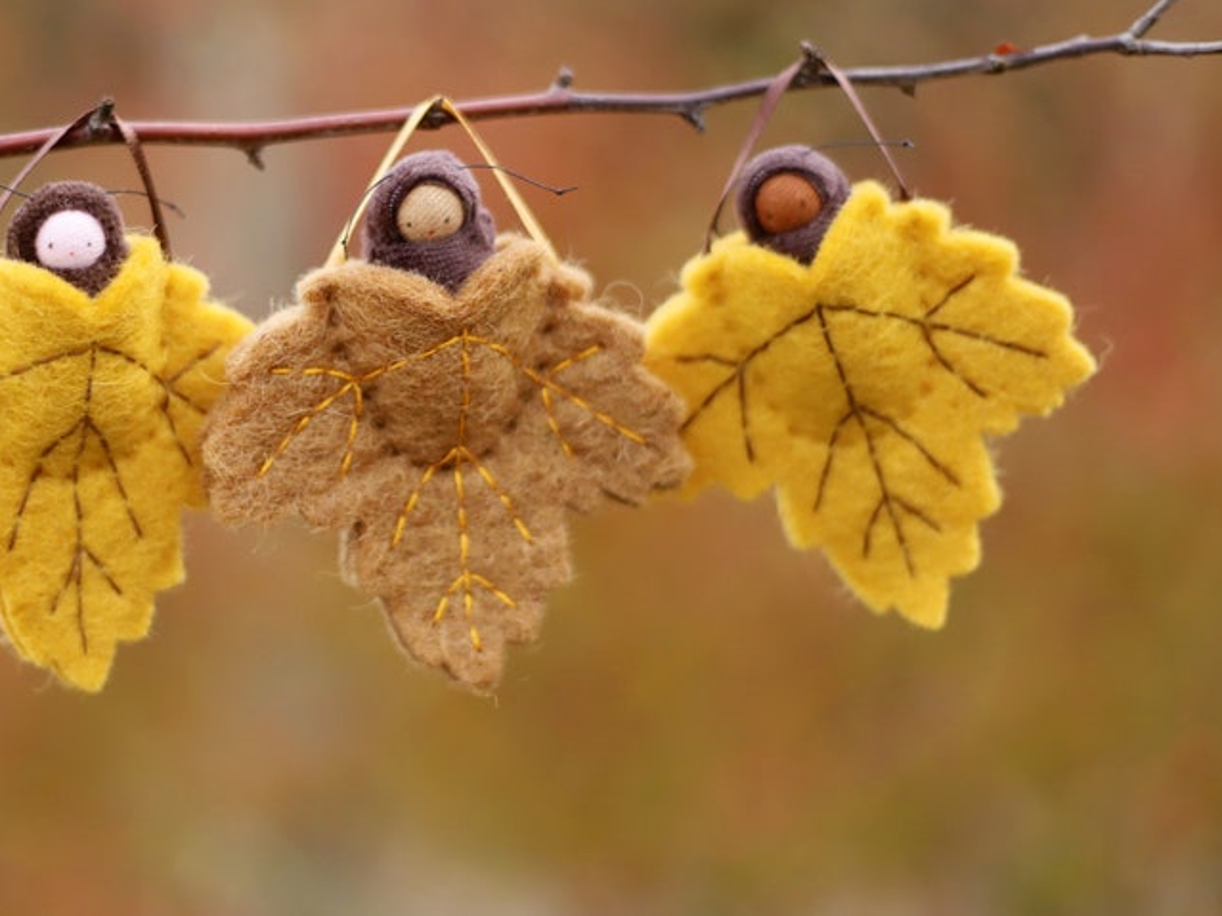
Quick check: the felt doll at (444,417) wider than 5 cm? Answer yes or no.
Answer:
Yes.
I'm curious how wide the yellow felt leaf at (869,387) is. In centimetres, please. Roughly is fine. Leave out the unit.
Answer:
6
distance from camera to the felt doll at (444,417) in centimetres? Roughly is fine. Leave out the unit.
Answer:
37
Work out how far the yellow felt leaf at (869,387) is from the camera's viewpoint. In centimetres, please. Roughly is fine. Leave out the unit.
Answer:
39
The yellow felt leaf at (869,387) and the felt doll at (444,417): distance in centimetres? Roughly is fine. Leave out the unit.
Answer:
8
